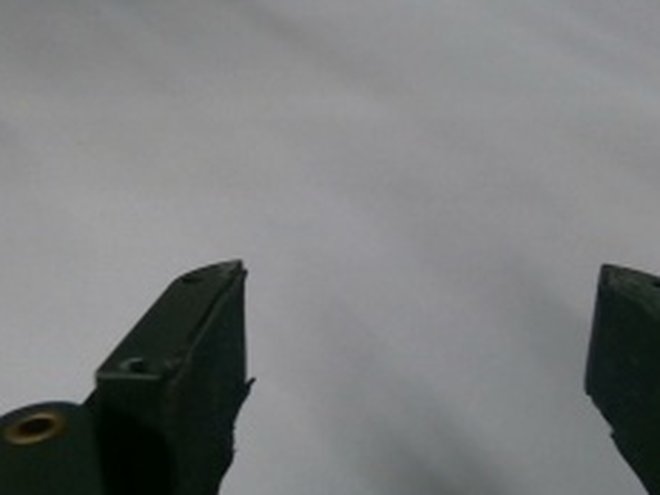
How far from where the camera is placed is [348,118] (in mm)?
202

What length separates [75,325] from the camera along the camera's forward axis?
17.1 cm

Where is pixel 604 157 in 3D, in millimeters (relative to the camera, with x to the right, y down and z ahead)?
(81, -27, 180)

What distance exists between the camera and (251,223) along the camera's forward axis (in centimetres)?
18.3

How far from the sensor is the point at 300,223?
181 millimetres

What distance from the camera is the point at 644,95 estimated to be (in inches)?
7.55

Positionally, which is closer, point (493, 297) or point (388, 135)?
point (493, 297)

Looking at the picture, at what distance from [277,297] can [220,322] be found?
84 mm

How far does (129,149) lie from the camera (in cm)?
20.7

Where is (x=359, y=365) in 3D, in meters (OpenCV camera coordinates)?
(0.008, 0.029, 0.153)

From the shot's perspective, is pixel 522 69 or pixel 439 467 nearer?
pixel 439 467

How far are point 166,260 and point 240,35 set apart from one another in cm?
10.0

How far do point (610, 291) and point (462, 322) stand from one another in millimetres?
67

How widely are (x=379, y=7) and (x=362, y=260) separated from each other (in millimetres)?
113

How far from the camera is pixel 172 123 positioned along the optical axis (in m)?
0.211

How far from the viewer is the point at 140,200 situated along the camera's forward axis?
7.63 inches

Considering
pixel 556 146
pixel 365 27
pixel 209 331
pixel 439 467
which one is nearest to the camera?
pixel 209 331

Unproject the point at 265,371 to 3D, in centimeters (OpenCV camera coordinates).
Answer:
(-1.6, 3.1, 15.6)

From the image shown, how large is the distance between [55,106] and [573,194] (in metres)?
0.177

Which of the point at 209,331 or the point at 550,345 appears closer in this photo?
the point at 209,331

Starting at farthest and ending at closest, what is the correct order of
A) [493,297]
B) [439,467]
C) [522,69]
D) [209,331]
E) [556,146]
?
[522,69] → [556,146] → [493,297] → [439,467] → [209,331]

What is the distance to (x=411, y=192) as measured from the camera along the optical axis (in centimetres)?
18.2

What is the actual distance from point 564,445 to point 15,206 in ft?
0.572
